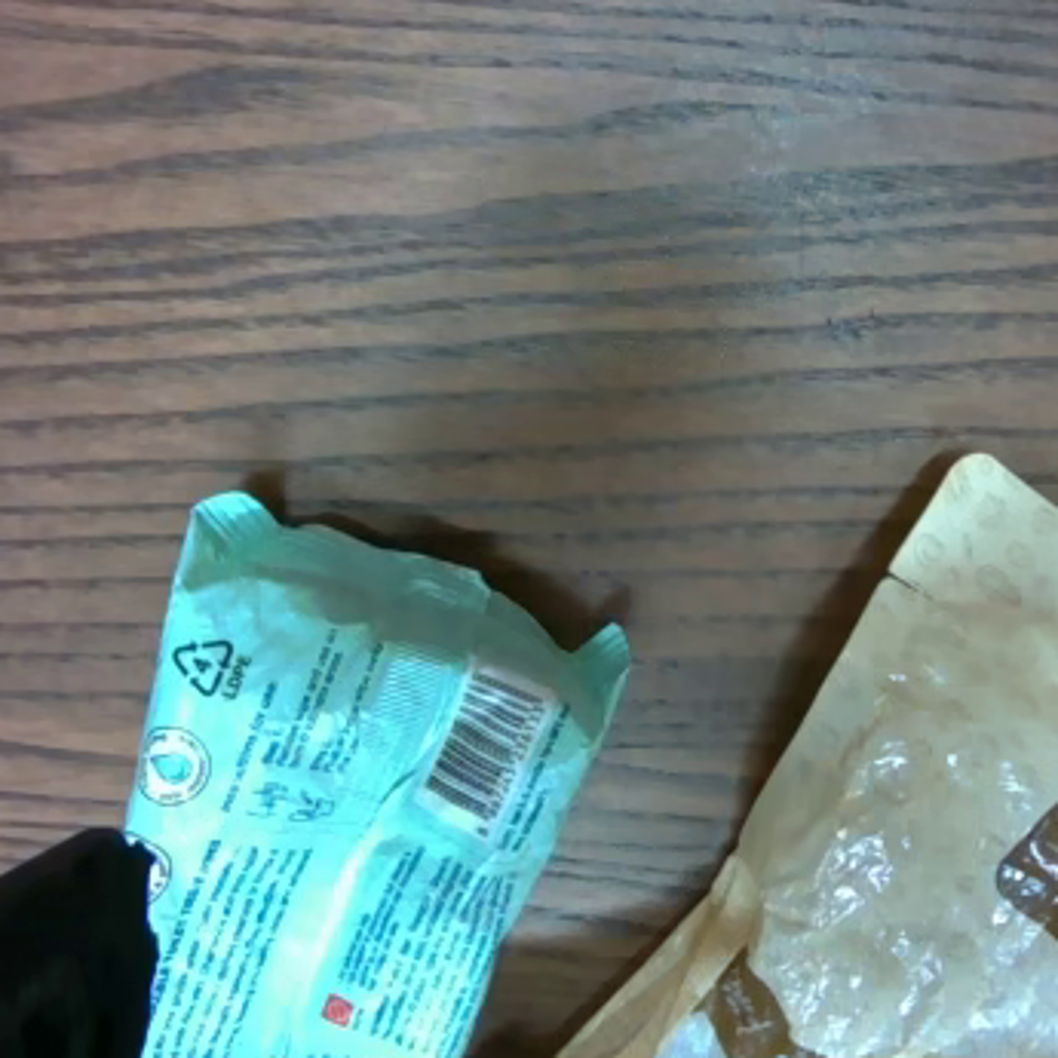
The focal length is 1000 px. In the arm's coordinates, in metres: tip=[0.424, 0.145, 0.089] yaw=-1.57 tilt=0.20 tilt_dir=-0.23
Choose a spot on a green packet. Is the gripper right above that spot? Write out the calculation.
Green packet: at (375, 716)
Going straight down, the gripper lands at: (647, 595)
Offset right in the picture ≈ -0.046 m
Offset up in the picture ≈ -0.014 m
Picture right, in the arm's axes = (cos(yaw), sin(yaw)) = (cos(-1.57), sin(-1.57)) = (0.001, -1.000)
Picture up, in the arm's axes = (-sin(yaw), cos(yaw)) = (1.000, 0.001)
Move = offset right × picture right + offset up × picture up = -0.046 × (0.001, -1.000) + (-0.014) × (1.000, 0.001) = (-0.014, 0.046) m
Goal = tip + move = (0.424, 0.145) + (-0.014, 0.046) = (0.410, 0.191) m
Distance to move = √((-0.014)² + 0.046²) = 0.048 m
Lined up (within 0.02 m)? 0.048 ≥ 0.02, so no
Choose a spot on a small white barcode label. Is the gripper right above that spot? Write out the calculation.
Small white barcode label: at (504, 700)
Going straight down, the gripper lands at: (647, 595)
Offset right in the picture ≈ -0.025 m
Offset up in the picture ≈ -0.012 m
Picture right, in the arm's axes = (cos(yaw), sin(yaw)) = (cos(-1.57), sin(-1.57)) = (0.001, -1.000)
Picture up, in the arm's axes = (-sin(yaw), cos(yaw)) = (1.000, 0.001)
Move = offset right × picture right + offset up × picture up = -0.025 × (0.001, -1.000) + (-0.012) × (1.000, 0.001) = (-0.012, 0.025) m
Goal = tip + move = (0.424, 0.145) + (-0.012, 0.025) = (0.412, 0.170) m
Distance to move = √((-0.012)² + 0.025²) = 0.028 m
Lined up (within 0.02 m)? 0.028 ≥ 0.02, so no
